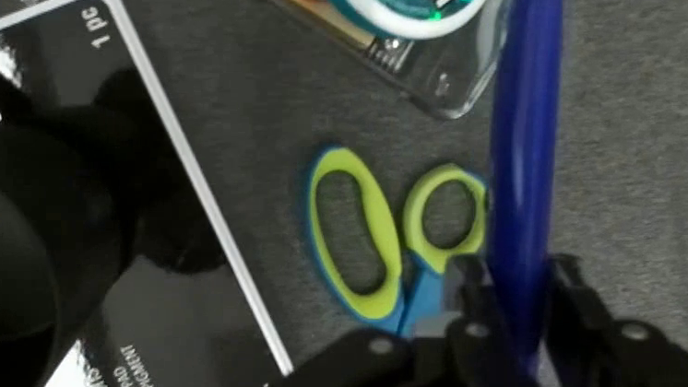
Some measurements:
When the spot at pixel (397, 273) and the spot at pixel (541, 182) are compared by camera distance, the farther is the spot at pixel (397, 273).
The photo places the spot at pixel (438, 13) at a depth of 9.8 inches.
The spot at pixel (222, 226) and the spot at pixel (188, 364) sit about 2.4 inches from each other.
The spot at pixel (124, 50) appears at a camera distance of 10.6 inches.
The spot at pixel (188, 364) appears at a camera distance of 11.6 inches.
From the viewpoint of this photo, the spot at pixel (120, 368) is 11.4 inches away.
